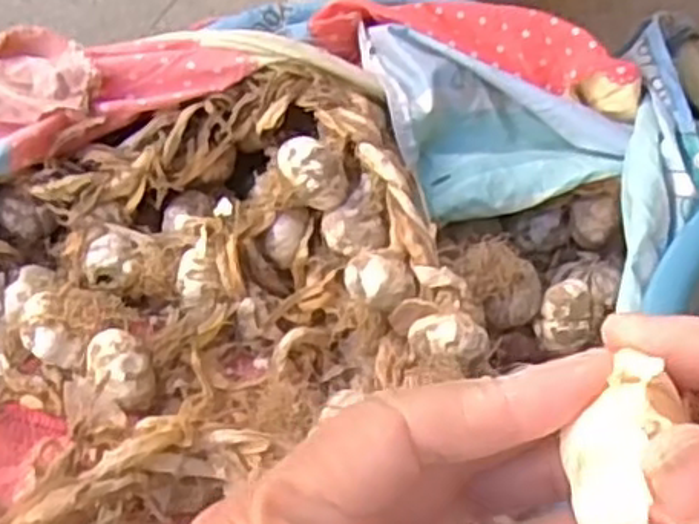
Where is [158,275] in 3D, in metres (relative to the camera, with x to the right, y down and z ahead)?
(-0.138, 0.009, 0.652)

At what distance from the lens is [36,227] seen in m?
0.679

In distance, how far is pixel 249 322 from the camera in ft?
2.126

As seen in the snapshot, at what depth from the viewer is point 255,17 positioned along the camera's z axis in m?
0.788

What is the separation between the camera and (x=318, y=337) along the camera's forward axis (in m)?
0.640

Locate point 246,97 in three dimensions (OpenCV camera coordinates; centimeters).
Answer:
(-7.8, -12.4, 67.6)

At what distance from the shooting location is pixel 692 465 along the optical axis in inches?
6.14

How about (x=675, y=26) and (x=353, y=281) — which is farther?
(x=675, y=26)

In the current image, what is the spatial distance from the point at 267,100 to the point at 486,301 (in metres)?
0.218

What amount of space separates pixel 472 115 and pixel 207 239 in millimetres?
239

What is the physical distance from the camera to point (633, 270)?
61.9 cm

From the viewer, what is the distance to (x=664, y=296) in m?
0.617

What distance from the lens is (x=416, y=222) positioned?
62.8cm

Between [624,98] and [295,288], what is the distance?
28.2cm

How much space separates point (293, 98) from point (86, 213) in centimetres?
17.5

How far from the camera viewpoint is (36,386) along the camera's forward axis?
0.599m

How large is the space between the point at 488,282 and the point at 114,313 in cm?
25.8

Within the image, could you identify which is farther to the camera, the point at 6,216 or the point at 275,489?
the point at 6,216

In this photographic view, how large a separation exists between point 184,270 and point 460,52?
27.6 cm

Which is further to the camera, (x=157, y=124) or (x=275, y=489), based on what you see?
(x=157, y=124)

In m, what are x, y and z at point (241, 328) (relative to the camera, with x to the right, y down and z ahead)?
(-0.077, 0.048, 0.646)

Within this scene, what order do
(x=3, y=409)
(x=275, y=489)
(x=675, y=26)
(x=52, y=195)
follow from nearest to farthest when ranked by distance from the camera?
(x=275, y=489), (x=3, y=409), (x=52, y=195), (x=675, y=26)

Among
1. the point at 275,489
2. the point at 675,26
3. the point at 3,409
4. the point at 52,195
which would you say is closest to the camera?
the point at 275,489
